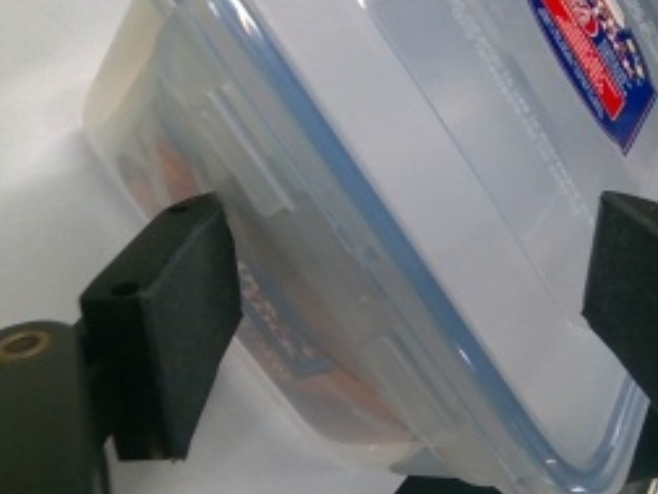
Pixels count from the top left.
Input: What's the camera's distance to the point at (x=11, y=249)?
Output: 12.0cm.
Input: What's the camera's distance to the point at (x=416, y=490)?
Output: 16.2cm.
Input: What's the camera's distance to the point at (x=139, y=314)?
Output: 6.8cm.
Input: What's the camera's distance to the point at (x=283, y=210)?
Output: 8.8cm.
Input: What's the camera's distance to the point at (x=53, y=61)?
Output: 13.8cm.
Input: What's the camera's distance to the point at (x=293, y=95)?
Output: 7.7cm.
